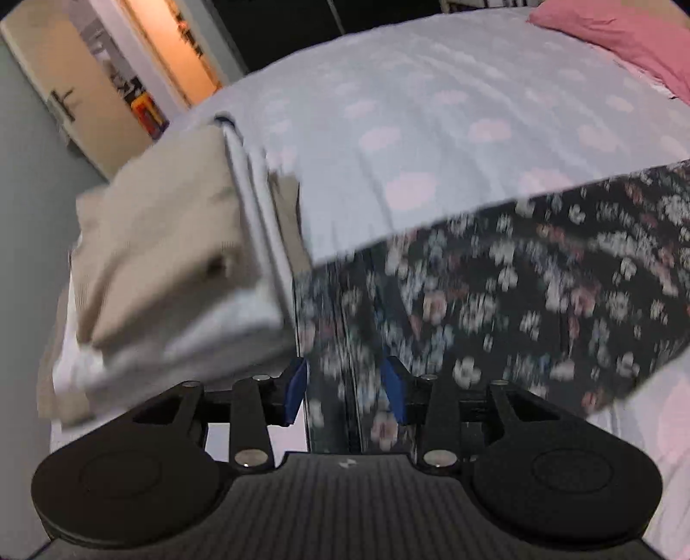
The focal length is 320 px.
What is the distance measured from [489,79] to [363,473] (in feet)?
2.172

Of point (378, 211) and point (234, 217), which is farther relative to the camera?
point (378, 211)

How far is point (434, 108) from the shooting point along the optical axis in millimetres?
452

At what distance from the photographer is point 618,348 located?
16.9 cm

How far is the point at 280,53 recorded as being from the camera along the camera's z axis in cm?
155.6

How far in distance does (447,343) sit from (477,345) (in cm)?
2.2

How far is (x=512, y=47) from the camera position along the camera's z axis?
561mm

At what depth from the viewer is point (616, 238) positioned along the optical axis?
217 millimetres

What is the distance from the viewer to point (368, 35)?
2.881 ft

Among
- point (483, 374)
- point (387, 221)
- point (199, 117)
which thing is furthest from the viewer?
point (199, 117)

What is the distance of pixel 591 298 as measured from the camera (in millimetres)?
197

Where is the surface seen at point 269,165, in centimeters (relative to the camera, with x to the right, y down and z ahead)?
(-13.6, -20.7, 48.9)

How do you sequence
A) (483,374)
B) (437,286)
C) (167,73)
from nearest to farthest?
1. (483,374)
2. (437,286)
3. (167,73)

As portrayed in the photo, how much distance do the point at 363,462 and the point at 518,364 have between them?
0.175m

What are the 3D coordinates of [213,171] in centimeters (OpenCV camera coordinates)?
(-12.3, -10.5, 25.2)

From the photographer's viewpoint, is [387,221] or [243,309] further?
[387,221]

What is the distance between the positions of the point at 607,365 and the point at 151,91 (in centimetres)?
354.3

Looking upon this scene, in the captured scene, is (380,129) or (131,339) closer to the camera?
(131,339)

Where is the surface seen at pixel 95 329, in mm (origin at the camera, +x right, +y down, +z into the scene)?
(-207, 32, 196)

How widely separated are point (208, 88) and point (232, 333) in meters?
3.541

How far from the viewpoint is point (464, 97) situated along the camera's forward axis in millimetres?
453

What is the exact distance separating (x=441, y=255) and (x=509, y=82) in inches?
18.47

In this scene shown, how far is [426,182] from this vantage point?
35.7 centimetres
